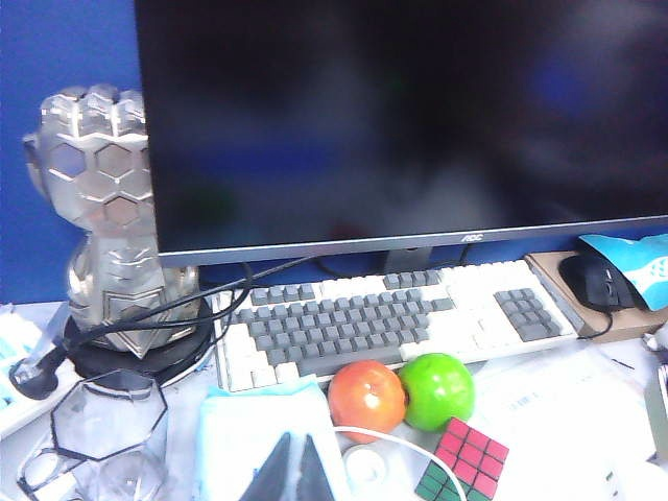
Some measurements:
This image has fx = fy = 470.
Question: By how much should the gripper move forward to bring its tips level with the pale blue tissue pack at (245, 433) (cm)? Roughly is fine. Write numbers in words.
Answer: twenty-two centimetres

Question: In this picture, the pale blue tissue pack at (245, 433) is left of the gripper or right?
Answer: left

